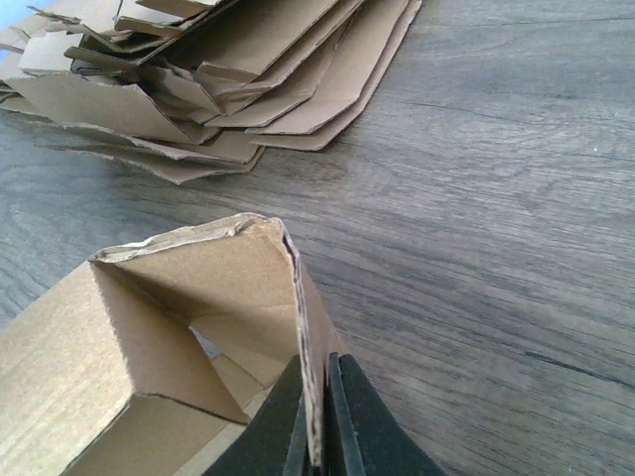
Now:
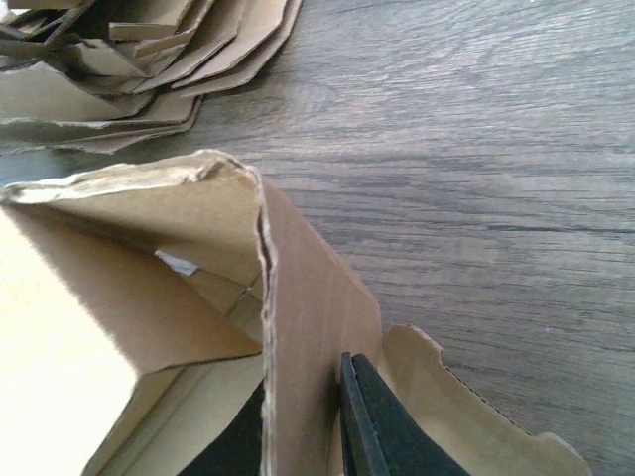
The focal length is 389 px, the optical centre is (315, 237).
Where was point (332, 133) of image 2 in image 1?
[389, 218]
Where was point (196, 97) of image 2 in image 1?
[264, 146]
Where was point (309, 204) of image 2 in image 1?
[355, 280]
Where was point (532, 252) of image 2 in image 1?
[564, 388]
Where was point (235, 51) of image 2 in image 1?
[311, 114]
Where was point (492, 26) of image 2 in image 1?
[556, 161]
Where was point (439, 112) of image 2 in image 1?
[494, 228]
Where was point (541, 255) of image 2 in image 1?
[572, 394]
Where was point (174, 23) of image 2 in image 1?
[259, 73]
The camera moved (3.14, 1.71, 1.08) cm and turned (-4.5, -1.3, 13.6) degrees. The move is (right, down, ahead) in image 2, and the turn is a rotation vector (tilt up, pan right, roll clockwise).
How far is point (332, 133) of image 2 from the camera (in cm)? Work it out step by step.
Same point in image 1: (389, 218)
Lens distortion: small
Corrected for the turn = (389, 218) rotated by (4.5, 1.3, -13.6) degrees = (389, 169)
Parallax in x = 389 − 332 = 57 px
Pixels from centre = 389 − 315 = 74 px
Depth = (focal length × move right − pixels from centre × move ahead) / parallax = (389 × 3.14 − 74 × 1.08) / 57 = (1221.46 − 79.92) / 57 = 1141.54 / 57 = 20.0 cm
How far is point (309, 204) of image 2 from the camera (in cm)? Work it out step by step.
Same point in image 1: (355, 280)
Lens distortion: small
Corrected for the turn = (355, 280) rotated by (4.5, 1.3, -13.6) degrees = (369, 238)
Parallax in x = 369 − 309 = 60 px
Pixels from centre = 369 − 315 = 54 px
Depth = (focal length × move right − pixels from centre × move ahead) / parallax = (389 × 3.14 − 54 × 1.08) / 60 = (1221.46 − 58.32) / 60 = 1163.14 / 60 = 19.4 cm
